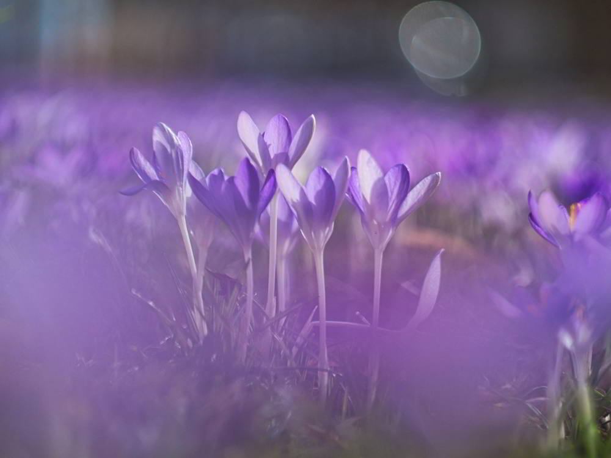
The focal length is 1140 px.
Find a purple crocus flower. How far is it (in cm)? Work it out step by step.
Position in the image: (316, 232)
Edge pixels: (314, 170), (324, 403)
Size in the image = sqrt((324 - 314)**2 + (403 - 170)**2) = 233 px
Physical size ~ 9.3 cm
Depth = focal length * physical size / size in the image = 1140 * 9.3 / 233 = 45.5 cm
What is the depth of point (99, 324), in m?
0.487
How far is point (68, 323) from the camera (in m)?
0.476
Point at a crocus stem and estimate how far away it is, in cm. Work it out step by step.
Position in the image: (374, 328)
Edge pixels: (369, 410), (378, 248)
Size in the image = sqrt((378 - 369)**2 + (410 - 248)**2) = 162 px
Physical size ~ 6.4 cm
Depth = focal length * physical size / size in the image = 1140 * 6.4 / 162 = 45.0 cm
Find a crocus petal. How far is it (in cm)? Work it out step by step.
Position in the image: (296, 199)
Edge pixels: (280, 163), (313, 240)
Size in the image = sqrt((313 - 280)**2 + (240 - 163)**2) = 84 px
Physical size ~ 3.3 cm
Depth = focal length * physical size / size in the image = 1140 * 3.3 / 84 = 44.8 cm
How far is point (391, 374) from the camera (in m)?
0.454
